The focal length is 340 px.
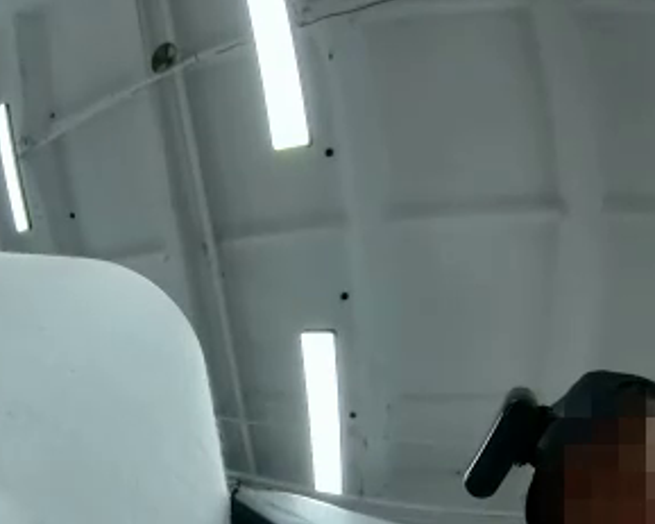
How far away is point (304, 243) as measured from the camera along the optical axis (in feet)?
8.721

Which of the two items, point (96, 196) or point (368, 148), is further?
point (96, 196)

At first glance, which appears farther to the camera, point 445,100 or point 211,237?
point 211,237

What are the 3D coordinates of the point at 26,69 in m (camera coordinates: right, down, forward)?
(-2.932, -2.223, 2.540)

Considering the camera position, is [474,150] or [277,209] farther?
[277,209]

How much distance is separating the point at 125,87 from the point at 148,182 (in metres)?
0.889

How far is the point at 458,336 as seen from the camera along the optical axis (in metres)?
2.616

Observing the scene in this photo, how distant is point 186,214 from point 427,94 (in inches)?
78.82

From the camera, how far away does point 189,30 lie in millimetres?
2430

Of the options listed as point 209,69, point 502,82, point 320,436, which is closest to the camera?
point 320,436

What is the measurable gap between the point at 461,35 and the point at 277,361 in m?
2.821

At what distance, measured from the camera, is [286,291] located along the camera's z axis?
9.035ft

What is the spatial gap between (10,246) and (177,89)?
282.2 centimetres

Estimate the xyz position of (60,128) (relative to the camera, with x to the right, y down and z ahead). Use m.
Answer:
(-2.606, -1.513, 2.774)

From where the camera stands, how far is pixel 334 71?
2.370 metres

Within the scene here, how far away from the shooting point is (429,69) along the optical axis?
2290mm

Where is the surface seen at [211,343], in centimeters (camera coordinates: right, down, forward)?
(-101.8, 72.9, 289.4)

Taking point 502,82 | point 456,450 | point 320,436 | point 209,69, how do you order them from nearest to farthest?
point 320,436 → point 502,82 → point 209,69 → point 456,450

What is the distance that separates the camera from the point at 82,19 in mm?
2473

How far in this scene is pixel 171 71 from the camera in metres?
1.839

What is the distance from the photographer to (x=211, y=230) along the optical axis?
263.3 centimetres

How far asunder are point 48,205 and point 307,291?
109.67 inches

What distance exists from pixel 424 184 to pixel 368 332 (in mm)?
1154
